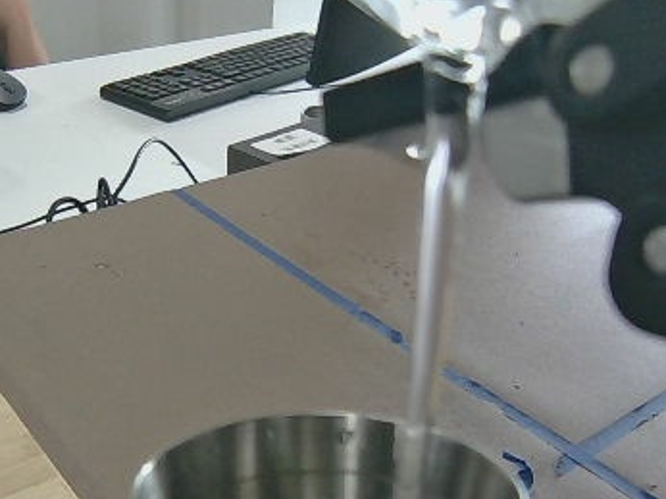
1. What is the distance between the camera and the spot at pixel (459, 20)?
Around 12.1 centimeters.
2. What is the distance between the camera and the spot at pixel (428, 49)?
Around 12.9 centimeters.
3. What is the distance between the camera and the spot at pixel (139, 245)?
Around 65.0 centimeters.
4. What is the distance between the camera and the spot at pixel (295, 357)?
Around 53.9 centimeters.
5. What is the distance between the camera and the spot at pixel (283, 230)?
Around 69.1 centimeters.
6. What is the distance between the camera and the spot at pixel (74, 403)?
Around 48.0 centimeters.
